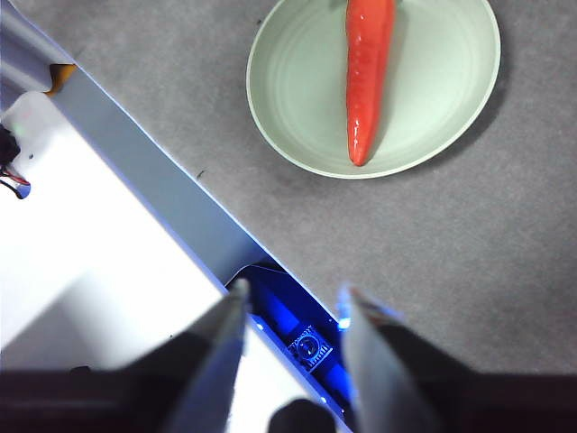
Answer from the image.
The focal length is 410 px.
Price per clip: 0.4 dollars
Q: From this vantage point, how far off is the plate at (424, 98)?
A: 32.3 cm, roughly.
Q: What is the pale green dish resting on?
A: A grey, speckled surface.
Q: In this picture, how far from the camera is point (189, 405)?
A: The depth is 7.7 cm.
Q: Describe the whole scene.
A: A view from above shows a grey surface with a round, pale dish holding a long reddish-orange item. A white structure with a grey edge runs diagonally along the left side, with a blue-lit section near the bottom. Blurry dark gripper fingers reach in from the lower edge.
Q: How much distance separates the camera from point (183, 34)?
A: I'd say 40.9 cm.
Q: Say which is more distant from the camera: point (348, 332) or point (342, 154).
A: Point (342, 154) is further.
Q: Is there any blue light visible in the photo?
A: Yes, a blue glow can be seen near the bottom of the photo.
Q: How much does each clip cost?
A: Each clip costs 0.4 dollars.
